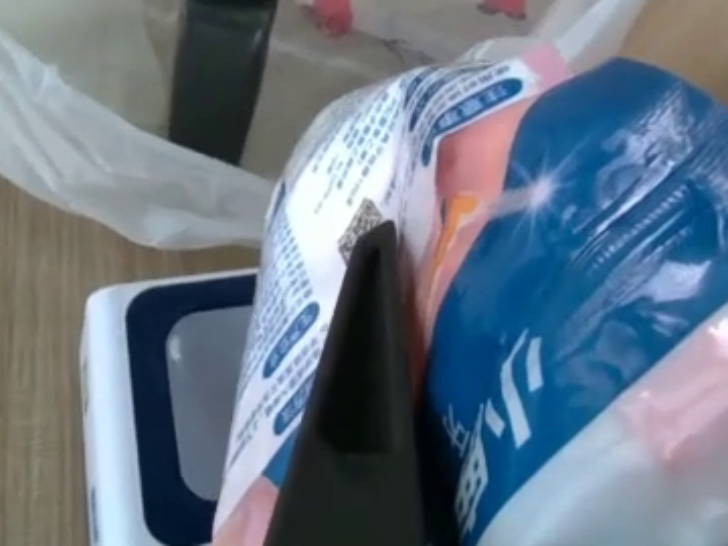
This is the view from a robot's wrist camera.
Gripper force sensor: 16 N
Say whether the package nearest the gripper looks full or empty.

Full

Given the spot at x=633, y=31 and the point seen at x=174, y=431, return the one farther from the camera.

The spot at x=633, y=31 is farther.

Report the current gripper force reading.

The gripper force sensor reads 16 N.

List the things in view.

There is a blue, pink and white plastic package with printed text, a translucent plastic bag, a white object with a dark blue border and grey panel, black gripper fingers and a wood-grain surface.

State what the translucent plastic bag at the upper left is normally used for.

Carrying items

